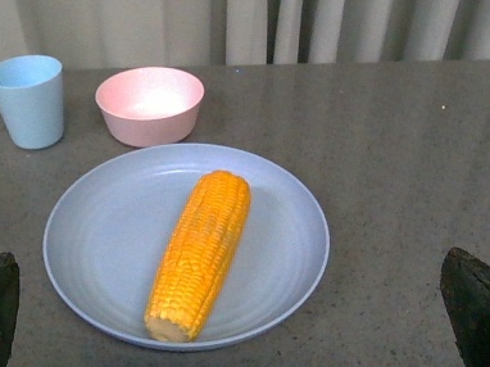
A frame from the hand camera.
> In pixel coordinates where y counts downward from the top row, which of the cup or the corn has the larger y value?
The corn.
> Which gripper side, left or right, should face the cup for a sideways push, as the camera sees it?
Left.
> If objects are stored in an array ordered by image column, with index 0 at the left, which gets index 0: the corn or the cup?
The cup.
